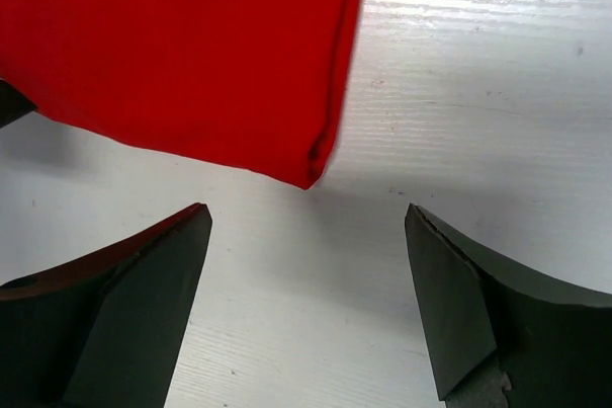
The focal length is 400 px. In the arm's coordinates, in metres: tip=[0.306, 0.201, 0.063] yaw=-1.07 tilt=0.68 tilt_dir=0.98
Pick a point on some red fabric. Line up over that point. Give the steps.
Red fabric: pixel (192, 38)
Going straight down, the gripper lands at: (347, 177)
Gap right in the picture ≈ -0.075 m
Gap up in the picture ≈ 0.064 m
Picture right, in the arm's axes = (cos(yaw), sin(yaw)) = (cos(-1.07), sin(-1.07)) = (0.480, -0.877)
Picture up, in the arm's axes = (-sin(yaw), cos(yaw)) = (0.877, 0.480)
Move = gap right · picture right + gap up · picture up = -0.075 · (0.480, -0.877) + 0.064 · (0.877, 0.480) = (0.020, 0.096) m
New position = tip + move = (0.306, 0.201) + (0.020, 0.096) = (0.326, 0.297) m
Distance to move = √(0.020² + 0.096²) = 0.098 m
Lined up already (within 0.02 m)? 0.098 ≥ 0.02, so no
